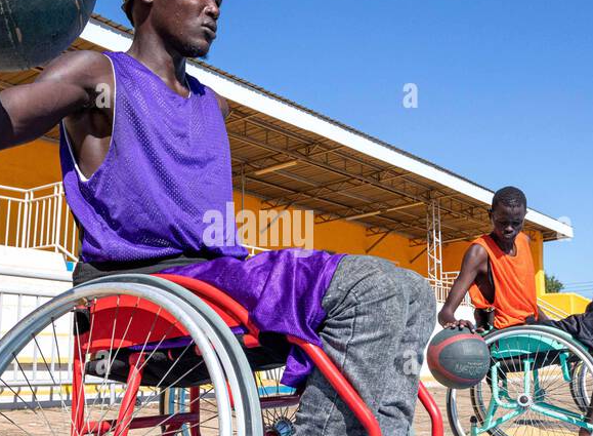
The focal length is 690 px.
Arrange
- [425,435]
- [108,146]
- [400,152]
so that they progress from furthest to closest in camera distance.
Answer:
[400,152] → [425,435] → [108,146]

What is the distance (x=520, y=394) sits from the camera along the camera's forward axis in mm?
4443

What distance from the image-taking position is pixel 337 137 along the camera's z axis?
16969mm

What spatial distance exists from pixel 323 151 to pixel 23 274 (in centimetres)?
1088

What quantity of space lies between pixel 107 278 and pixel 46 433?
4.64 m

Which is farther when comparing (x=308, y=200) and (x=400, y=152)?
(x=308, y=200)

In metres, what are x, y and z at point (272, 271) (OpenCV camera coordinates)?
(-0.06, 0.13, 1.71)

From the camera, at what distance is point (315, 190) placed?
72.0 ft

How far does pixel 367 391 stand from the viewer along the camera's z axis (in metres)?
1.67

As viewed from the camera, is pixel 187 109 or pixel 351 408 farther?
pixel 187 109

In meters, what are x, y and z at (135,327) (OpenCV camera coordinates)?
(-0.43, 0.29, 1.80)

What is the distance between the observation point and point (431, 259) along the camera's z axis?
2220cm

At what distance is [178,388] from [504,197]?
3.32 metres

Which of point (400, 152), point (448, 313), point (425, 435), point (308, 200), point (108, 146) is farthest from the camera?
point (308, 200)

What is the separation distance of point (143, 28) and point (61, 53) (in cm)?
70

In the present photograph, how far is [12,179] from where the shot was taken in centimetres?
1652

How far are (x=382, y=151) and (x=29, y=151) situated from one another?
354 inches

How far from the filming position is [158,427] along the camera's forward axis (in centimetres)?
224

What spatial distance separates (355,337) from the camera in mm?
1680

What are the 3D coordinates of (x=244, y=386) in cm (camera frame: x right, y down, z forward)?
(-11, 34, 137)

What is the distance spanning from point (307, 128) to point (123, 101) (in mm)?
14194

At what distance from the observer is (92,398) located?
201cm

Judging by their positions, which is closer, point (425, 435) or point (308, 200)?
point (425, 435)
